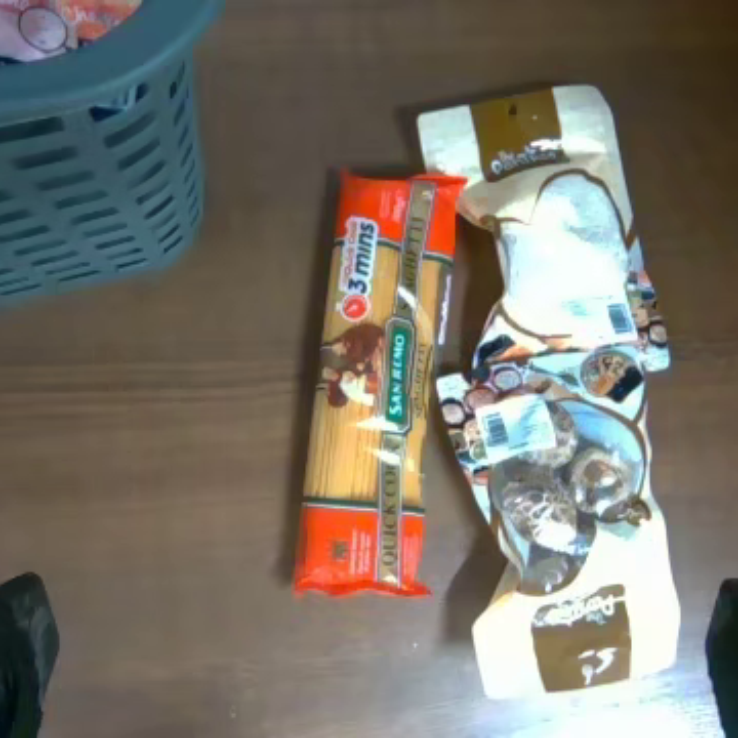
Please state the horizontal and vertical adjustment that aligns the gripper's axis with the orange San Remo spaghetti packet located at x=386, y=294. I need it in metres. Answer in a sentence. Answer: Shift 0.001 m to the left and 0.073 m down.
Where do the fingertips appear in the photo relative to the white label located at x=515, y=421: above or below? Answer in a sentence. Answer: The fingertips appear below the white label located at x=515, y=421 in the photo.
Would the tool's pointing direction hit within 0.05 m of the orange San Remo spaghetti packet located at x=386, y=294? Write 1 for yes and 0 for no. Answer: 0
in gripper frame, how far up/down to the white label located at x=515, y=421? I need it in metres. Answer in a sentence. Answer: For the arm to point straight at the white label located at x=515, y=421, its up/down shift in the tool frame is 0.156 m down.
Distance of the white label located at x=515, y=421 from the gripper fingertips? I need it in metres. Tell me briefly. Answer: About 0.382 m straight-line.
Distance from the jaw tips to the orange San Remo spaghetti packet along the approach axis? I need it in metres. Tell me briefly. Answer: Still 0.367 m.
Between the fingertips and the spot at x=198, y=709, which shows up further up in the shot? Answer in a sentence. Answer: The fingertips are further up in the shot.
